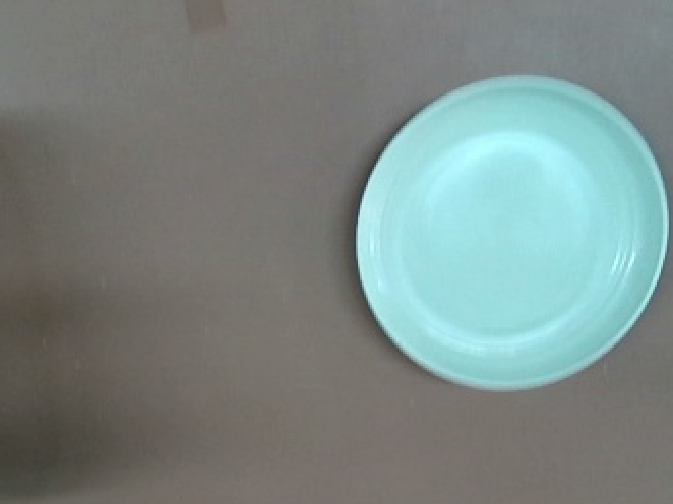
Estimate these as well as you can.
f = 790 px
| the surface at x=74, y=338 to the surface at x=444, y=159 straight line | 27.9 cm |
| the surface at x=74, y=338 depth value | 53.5 cm |
| distance from camera to the surface at x=342, y=151 | 52.7 cm |
| viewer distance to the surface at x=1, y=279 | 52.7 cm |
